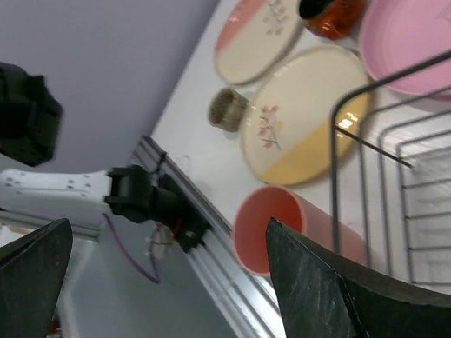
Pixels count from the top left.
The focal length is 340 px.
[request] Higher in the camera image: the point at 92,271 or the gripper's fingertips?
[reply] The gripper's fingertips.
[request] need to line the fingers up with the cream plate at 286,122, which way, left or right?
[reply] Right.
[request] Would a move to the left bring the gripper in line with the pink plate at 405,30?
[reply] No.
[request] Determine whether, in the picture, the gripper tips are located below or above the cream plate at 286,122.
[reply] Below.
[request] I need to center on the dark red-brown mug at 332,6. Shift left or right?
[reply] Right.
